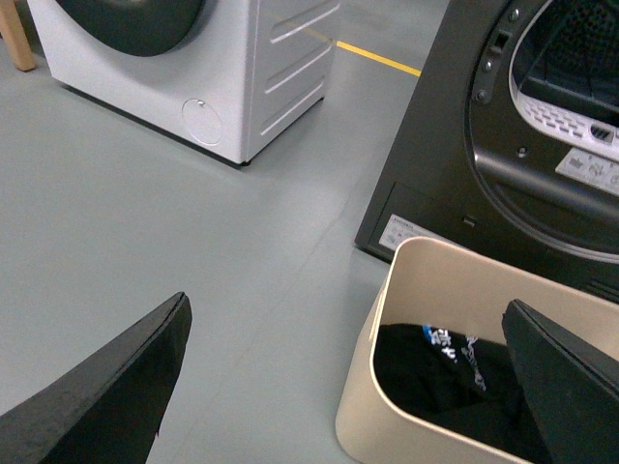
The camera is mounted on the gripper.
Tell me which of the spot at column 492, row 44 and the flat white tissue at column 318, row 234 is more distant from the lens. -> Not in frame.
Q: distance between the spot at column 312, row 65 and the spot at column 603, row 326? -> 88.4 cm.
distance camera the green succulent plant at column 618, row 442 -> Green succulent plant not found.
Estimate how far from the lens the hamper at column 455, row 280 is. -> 57.0 cm.
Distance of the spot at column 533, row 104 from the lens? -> 56.0 cm.
